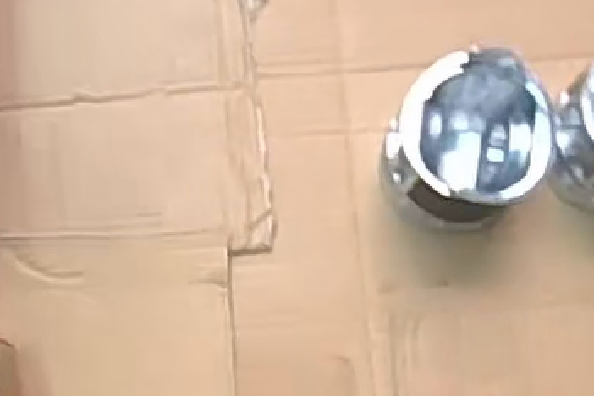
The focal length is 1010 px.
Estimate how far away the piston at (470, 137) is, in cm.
57.5
